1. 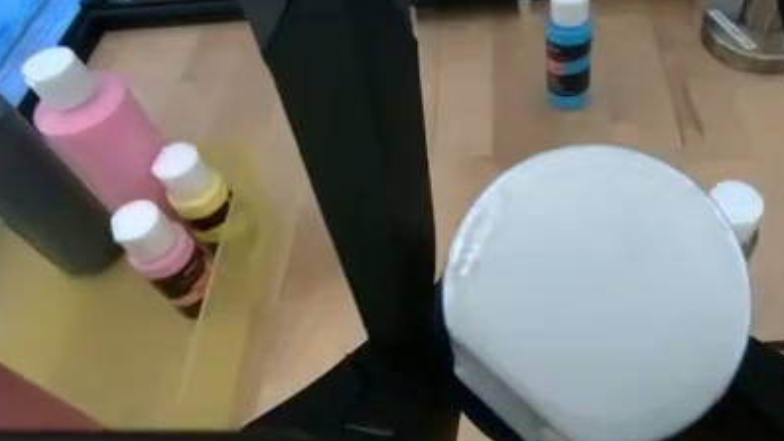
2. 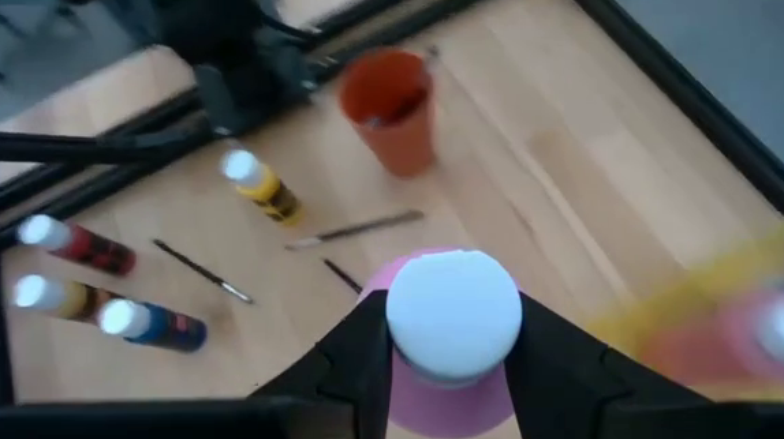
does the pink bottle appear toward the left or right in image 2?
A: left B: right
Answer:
B
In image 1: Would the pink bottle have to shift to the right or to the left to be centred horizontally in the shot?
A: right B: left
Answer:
A
